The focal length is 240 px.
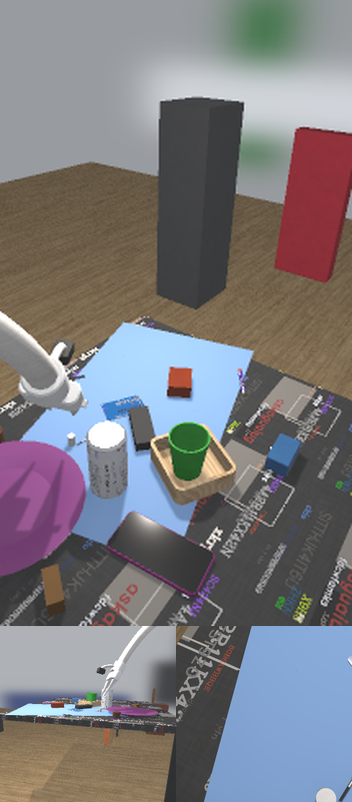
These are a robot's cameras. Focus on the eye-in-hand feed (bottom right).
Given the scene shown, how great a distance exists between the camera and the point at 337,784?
18.3cm

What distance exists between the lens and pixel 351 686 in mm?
202

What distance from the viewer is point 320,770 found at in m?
0.189

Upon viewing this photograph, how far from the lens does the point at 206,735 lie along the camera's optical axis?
0.220 m

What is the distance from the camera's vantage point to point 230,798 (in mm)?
199

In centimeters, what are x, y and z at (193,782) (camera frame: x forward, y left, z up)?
(21.1, 6.1, -6.0)

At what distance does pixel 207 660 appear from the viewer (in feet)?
0.797

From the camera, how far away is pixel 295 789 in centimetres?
18.9

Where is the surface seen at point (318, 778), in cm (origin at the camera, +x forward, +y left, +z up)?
(18.7, -4.4, -5.2)

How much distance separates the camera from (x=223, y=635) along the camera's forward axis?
0.811ft

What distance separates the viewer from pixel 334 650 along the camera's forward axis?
215 mm

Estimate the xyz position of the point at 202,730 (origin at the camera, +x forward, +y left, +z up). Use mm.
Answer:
(223, 56, -15)
